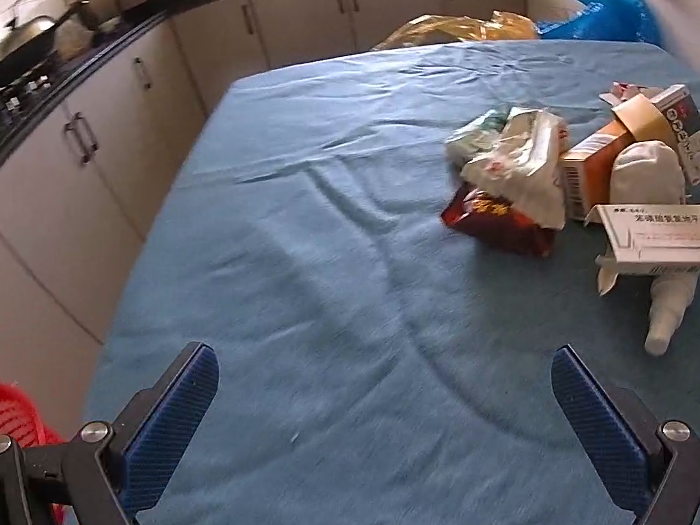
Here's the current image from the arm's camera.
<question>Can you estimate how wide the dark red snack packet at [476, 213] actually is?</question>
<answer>about 2.9 centimeters</answer>
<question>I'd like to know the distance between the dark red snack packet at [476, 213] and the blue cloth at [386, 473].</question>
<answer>about 15.6 centimeters</answer>
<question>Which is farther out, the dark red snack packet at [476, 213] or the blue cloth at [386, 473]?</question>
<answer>the dark red snack packet</answer>
